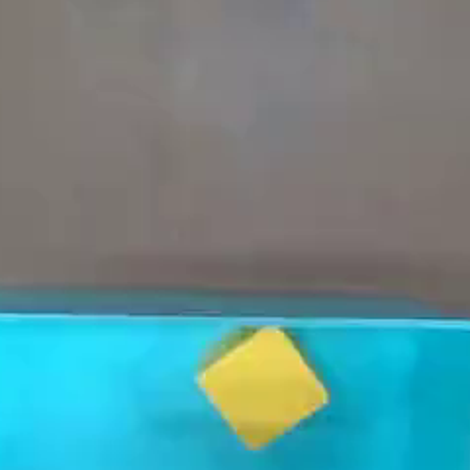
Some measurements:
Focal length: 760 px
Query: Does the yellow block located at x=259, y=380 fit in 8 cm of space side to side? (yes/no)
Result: yes
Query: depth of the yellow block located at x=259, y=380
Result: 37.3 cm, roughly.
